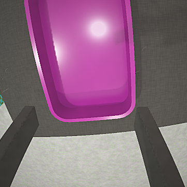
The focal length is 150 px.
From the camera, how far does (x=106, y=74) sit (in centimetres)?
30.1

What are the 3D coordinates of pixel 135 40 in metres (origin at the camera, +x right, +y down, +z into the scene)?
(0.081, -0.103, 0.268)

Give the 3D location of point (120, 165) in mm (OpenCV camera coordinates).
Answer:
(327, 879, 1663)

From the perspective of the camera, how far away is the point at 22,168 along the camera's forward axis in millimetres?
1873

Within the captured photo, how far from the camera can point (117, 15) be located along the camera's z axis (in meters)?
0.246

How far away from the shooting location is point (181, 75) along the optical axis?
292mm

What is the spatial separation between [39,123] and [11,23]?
0.847 feet

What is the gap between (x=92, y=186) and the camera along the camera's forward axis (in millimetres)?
1946

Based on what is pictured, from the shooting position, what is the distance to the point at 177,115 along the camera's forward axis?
1.114ft

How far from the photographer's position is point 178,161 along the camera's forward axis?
63.92 inches

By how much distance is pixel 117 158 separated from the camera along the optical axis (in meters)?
1.602

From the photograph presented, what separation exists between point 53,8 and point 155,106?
305mm

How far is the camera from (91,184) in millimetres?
1916

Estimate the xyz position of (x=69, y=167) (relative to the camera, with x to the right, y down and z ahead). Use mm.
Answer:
(-315, 944, 1739)
